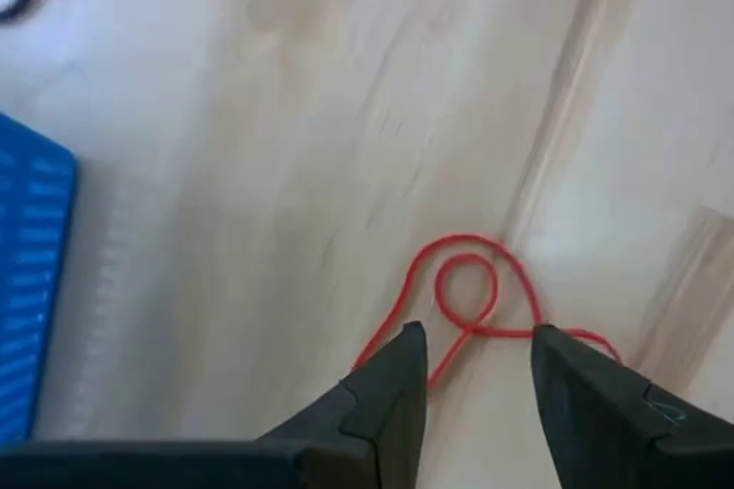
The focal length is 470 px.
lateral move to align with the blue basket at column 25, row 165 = left: 129 millimetres
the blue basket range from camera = 132 millimetres
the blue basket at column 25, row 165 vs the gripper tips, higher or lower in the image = higher
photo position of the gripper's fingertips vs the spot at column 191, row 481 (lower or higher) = higher
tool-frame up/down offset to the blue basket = up: 36 millimetres
